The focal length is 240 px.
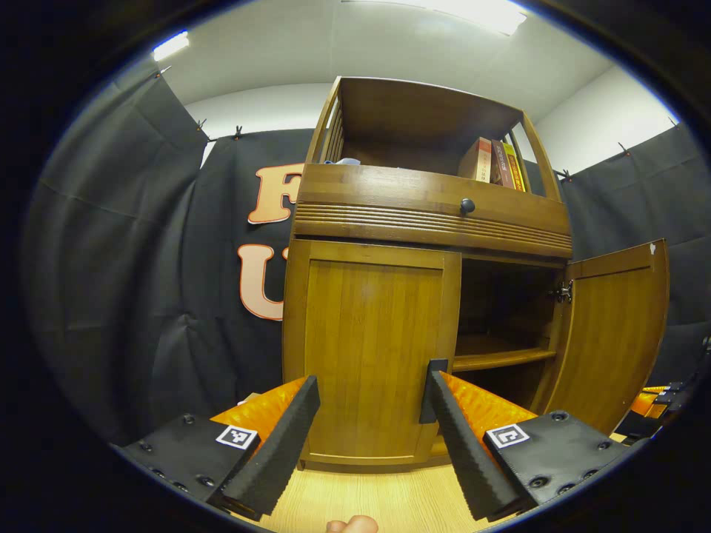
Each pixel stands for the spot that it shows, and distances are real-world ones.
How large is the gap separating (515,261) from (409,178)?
0.260 metres

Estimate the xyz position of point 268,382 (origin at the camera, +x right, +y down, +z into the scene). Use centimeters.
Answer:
(-38.5, 56.2, 86.1)

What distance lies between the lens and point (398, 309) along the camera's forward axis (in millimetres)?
355

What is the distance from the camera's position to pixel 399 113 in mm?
638

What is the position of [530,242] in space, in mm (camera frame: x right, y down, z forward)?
(332, -54, 360)

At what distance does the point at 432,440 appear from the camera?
0.311 m

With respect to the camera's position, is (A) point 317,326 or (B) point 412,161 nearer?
(A) point 317,326

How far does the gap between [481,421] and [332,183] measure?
402mm

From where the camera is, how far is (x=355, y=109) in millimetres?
637

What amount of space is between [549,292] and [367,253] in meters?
0.432

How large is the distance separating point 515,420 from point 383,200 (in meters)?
0.368

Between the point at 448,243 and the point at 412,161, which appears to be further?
the point at 412,161

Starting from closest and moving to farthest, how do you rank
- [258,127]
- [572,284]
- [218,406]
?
1. [572,284]
2. [218,406]
3. [258,127]

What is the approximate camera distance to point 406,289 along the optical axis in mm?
358

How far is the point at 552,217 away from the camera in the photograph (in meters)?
0.366

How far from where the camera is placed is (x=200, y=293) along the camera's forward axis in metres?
0.806

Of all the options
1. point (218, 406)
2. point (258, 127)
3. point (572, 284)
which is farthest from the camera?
point (258, 127)

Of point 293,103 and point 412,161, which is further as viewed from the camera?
point 293,103

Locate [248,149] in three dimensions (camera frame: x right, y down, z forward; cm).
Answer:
(-54.2, -65.9, 95.8)

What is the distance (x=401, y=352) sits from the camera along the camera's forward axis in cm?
34.7

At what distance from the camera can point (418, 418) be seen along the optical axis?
33.0cm

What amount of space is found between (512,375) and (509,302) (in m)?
0.246

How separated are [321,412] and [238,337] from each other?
681 mm
